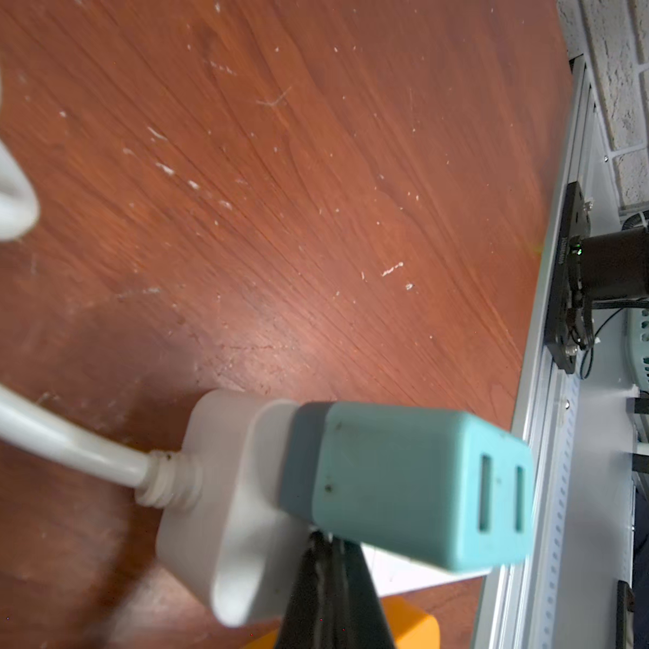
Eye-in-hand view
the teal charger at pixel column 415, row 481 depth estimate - 6.6 centimetres
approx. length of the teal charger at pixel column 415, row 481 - 5.6 centimetres
